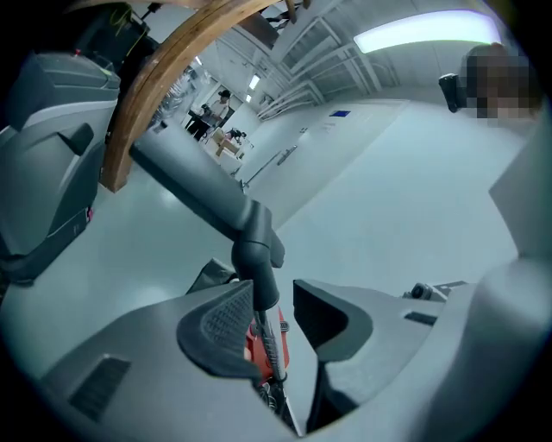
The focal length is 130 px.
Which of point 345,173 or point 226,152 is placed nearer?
point 345,173

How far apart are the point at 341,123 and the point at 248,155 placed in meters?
2.99

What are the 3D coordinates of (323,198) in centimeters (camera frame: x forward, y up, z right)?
(89.0, 13.7, 34.4)

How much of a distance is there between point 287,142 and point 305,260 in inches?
74.23

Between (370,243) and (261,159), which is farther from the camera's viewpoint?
(261,159)

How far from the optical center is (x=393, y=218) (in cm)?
51.2

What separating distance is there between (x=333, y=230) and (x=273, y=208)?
0.65 m

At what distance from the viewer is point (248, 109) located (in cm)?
498.7

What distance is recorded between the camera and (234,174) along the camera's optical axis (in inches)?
146.53

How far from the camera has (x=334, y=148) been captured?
1047 millimetres

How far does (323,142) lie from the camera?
3.964 feet

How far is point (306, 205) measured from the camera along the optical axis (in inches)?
38.11

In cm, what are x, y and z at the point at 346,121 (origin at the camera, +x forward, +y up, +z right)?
(110.0, 104.0, 76.7)

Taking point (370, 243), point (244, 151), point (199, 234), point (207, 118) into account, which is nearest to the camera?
point (370, 243)

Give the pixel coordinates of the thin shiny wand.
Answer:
[270,333]

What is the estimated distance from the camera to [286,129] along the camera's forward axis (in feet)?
7.71

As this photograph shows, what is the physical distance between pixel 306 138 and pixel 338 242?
1.40 metres

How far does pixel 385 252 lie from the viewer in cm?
48.5
